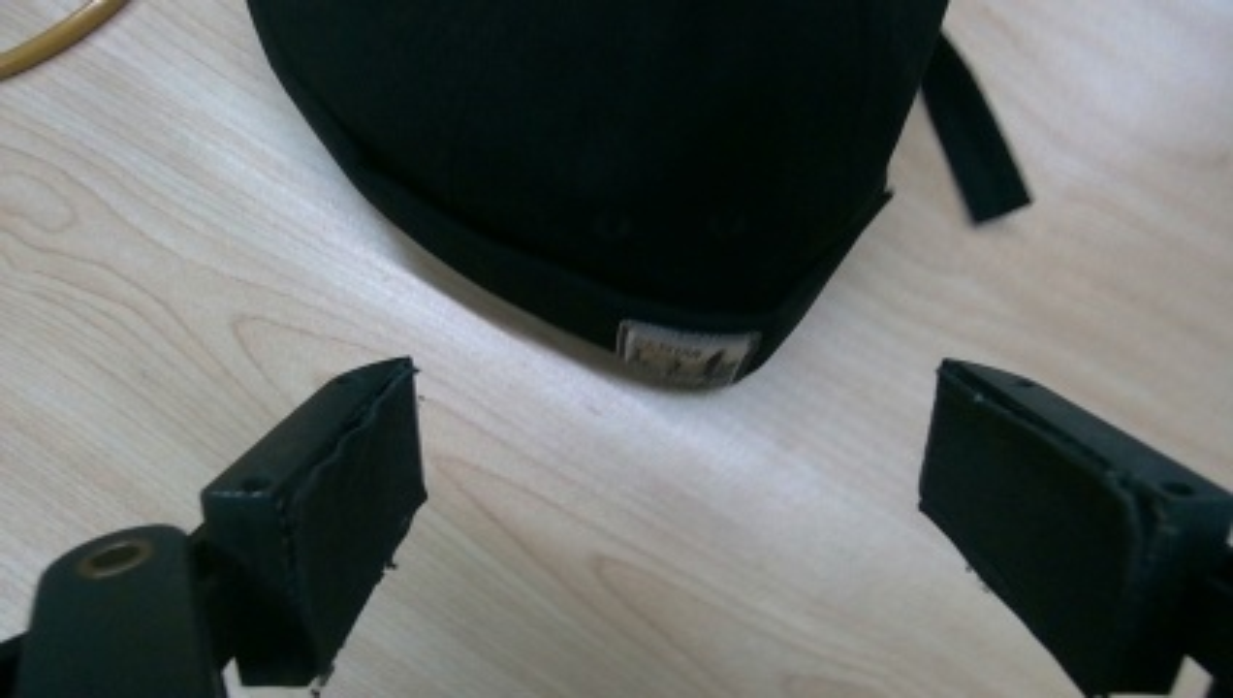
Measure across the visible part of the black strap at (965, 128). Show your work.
Real size ≈ 1.9 cm
Endpoints: (941, 140), (994, 116)
Size in pixels = √((994 - 941)² + (140 - 116)²) = 58 px
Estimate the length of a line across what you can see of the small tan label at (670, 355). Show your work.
Real size ≈ 3.3 cm
Endpoints: (618, 350), (749, 363)
Size in pixels = √((749 - 618)² + (363 - 350)²) = 132 px
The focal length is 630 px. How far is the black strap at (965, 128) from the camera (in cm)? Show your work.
Distance from the camera = focal length · real size / size in pixels = 630 · 1.9 / 58 = 20.6 cm
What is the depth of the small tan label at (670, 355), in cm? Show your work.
Distance from the camera = focal length · real size / size in pixels = 630 · 3.3 / 132 = 15.8 cm
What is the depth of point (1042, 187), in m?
0.21
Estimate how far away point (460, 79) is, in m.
0.13
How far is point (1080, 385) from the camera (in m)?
0.19
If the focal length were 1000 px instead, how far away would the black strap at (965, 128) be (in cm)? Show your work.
Distance from the camera = focal length · real size / size in pixels = 1000 · 1.9 / 58 = 32.8 cm
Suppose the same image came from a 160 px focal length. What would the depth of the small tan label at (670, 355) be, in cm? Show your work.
Distance from the camera = focal length · real size / size in pixels = 160 · 3.3 / 132 = 4.0 cm
